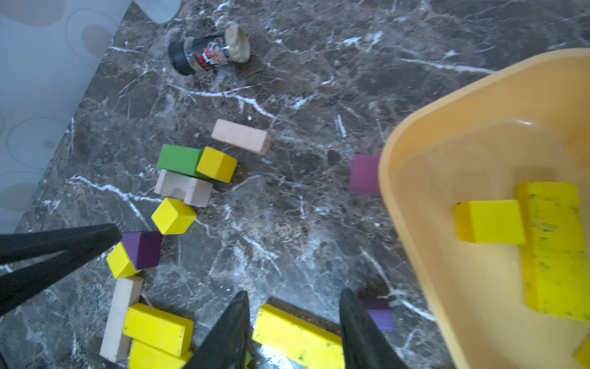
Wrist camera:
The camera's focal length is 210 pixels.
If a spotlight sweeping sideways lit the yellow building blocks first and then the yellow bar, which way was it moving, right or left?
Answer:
left
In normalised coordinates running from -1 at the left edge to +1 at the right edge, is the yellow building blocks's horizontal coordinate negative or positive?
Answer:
positive
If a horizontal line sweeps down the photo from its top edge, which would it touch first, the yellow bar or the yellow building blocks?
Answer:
the yellow building blocks
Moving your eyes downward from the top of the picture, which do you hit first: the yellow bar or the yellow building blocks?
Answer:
the yellow building blocks
